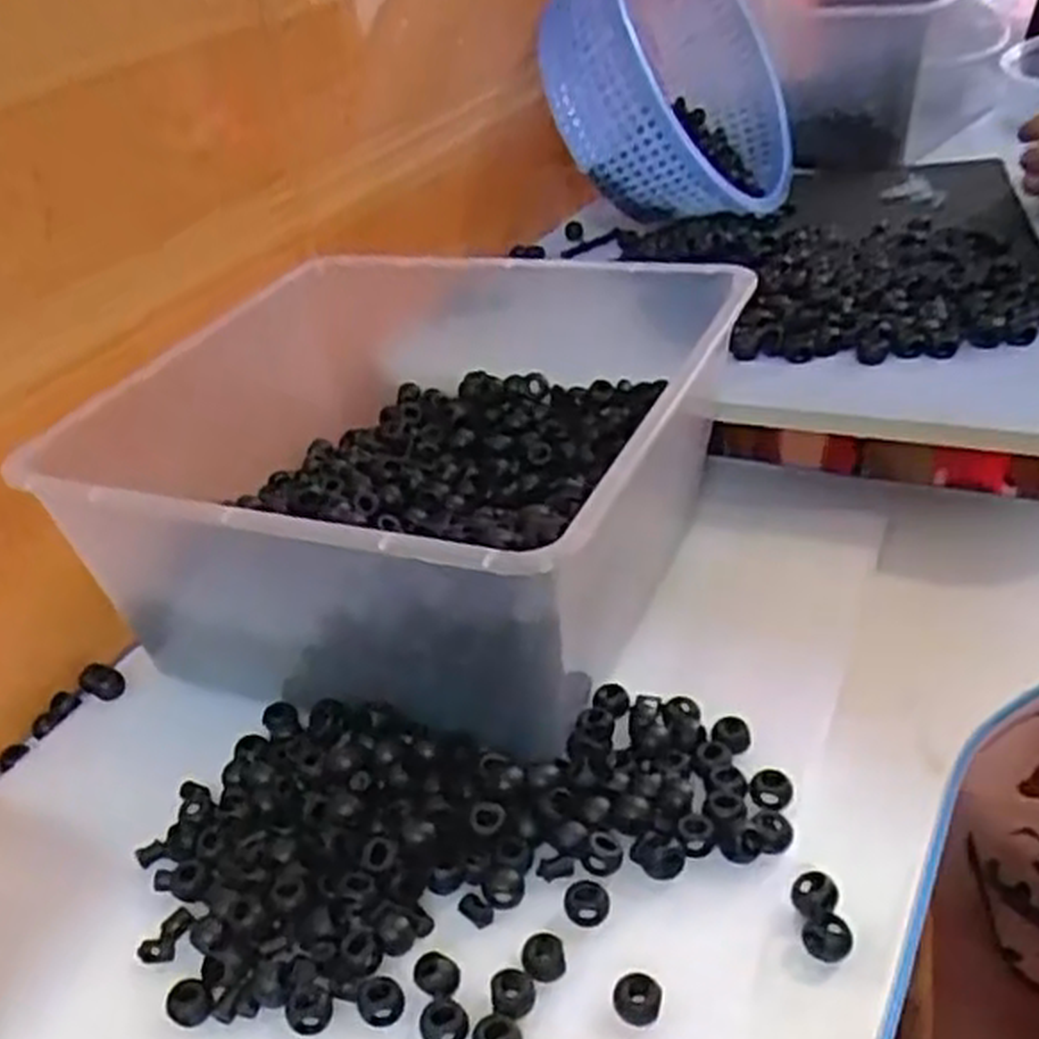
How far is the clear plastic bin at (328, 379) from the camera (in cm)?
56.5
